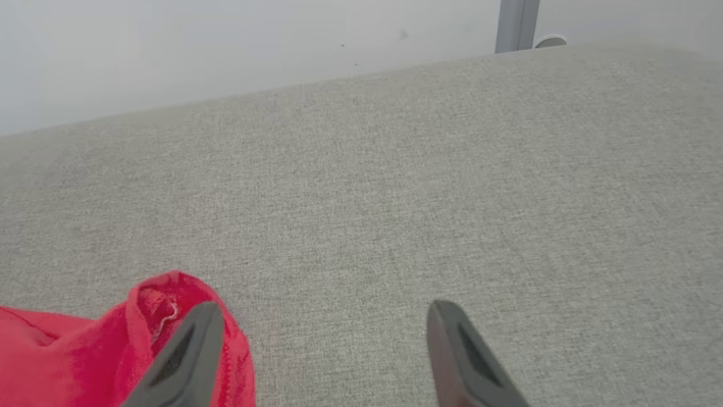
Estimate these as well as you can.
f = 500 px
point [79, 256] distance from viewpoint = 262 mm.
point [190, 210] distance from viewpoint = 283 mm.
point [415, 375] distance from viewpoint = 205 mm.
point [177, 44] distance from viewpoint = 519 mm.
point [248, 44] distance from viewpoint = 536 mm.
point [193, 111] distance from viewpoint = 378 mm.
